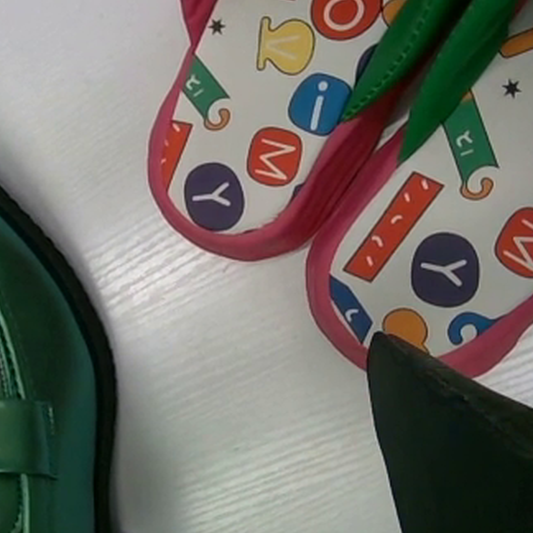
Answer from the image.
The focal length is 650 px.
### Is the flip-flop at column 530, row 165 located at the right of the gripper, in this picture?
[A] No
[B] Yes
B

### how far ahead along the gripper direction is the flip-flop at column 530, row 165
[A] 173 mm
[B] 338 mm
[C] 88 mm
C

